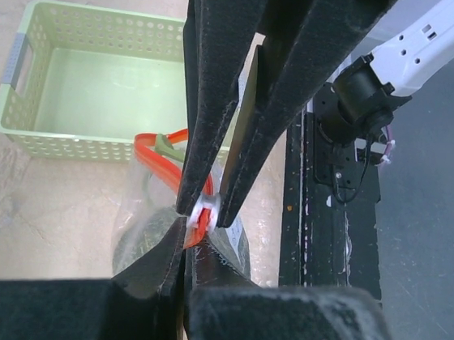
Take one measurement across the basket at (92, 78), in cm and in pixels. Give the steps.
Physical size ≈ 21.3 cm
Edges: (83, 158), (104, 8)
Size in the image = √((104 − 83)² + (158 − 8)²) = 151 px
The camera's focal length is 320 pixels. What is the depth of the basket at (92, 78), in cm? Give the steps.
Distance from the camera = focal length × physical size / size in the image = 320 × 21.3 / 151 = 45.1 cm
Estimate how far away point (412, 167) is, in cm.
52.9
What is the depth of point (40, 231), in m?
0.386
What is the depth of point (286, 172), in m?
0.490
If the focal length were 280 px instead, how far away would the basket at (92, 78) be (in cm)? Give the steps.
Distance from the camera = focal length × physical size / size in the image = 280 × 21.3 / 151 = 39.5 cm
